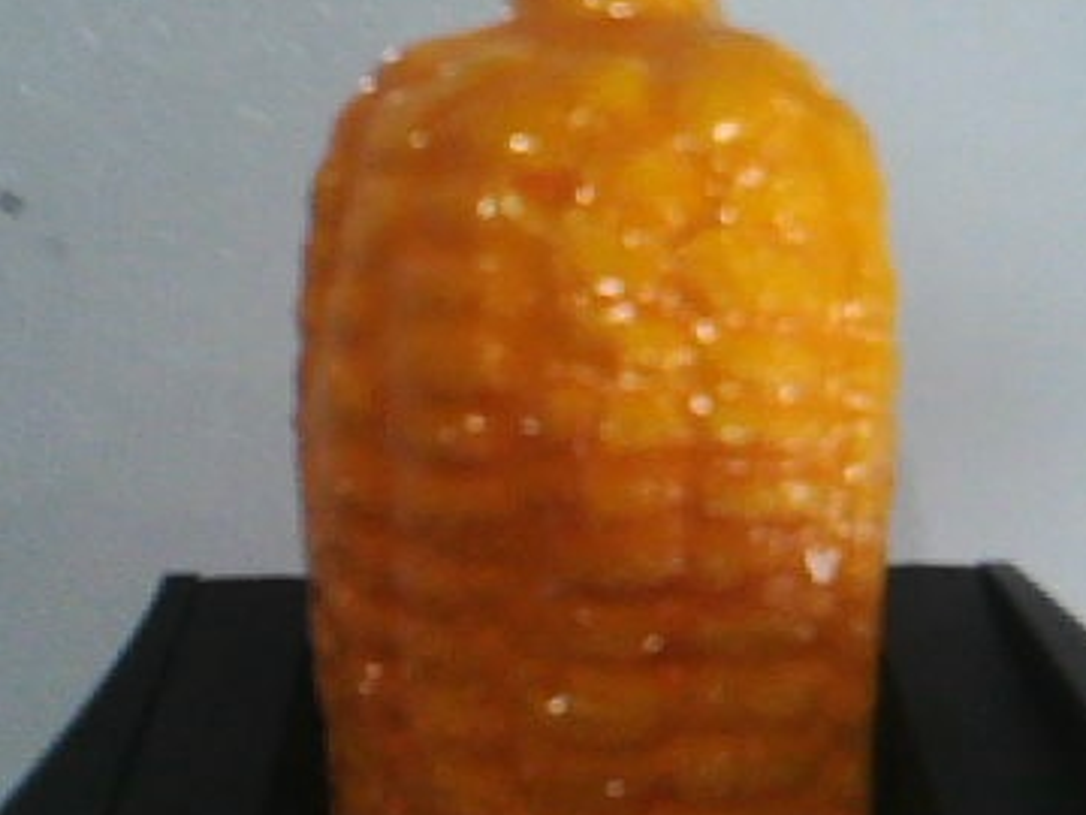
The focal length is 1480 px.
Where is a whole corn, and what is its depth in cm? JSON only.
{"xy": [598, 294], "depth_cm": 8.5}
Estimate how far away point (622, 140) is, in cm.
8.7
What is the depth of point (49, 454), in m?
0.153
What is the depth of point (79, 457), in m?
0.154
